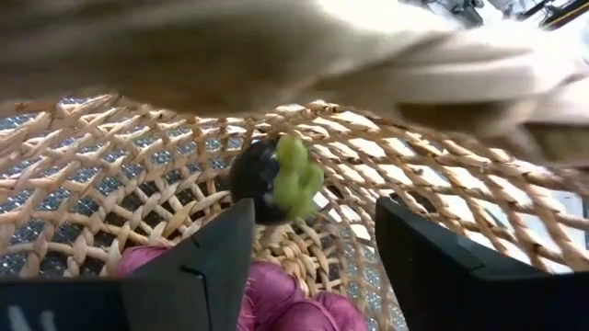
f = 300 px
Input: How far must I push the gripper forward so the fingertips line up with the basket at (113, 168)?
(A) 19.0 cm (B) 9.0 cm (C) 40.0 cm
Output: B
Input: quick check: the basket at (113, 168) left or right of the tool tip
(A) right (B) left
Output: B
